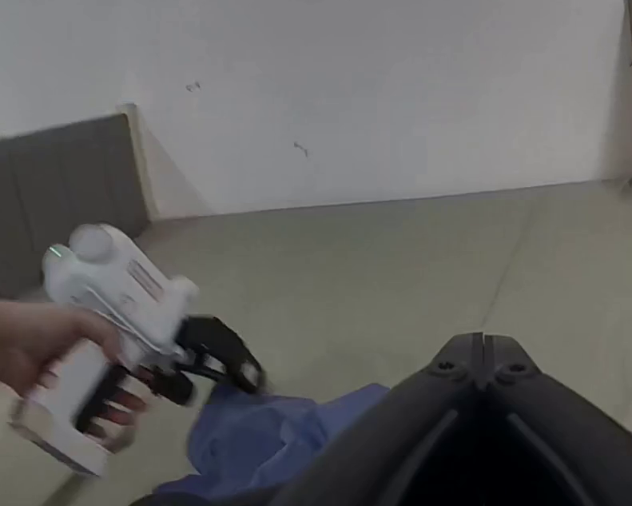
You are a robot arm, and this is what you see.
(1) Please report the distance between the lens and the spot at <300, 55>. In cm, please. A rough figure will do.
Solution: 118 centimetres
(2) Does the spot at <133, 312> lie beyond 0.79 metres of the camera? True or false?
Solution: false
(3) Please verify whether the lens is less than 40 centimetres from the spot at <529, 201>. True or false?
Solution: false
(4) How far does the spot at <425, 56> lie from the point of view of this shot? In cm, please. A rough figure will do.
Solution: 106 centimetres
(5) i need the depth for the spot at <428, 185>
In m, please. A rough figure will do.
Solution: 1.19 metres
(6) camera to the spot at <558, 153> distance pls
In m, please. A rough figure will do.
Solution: 1.03 metres
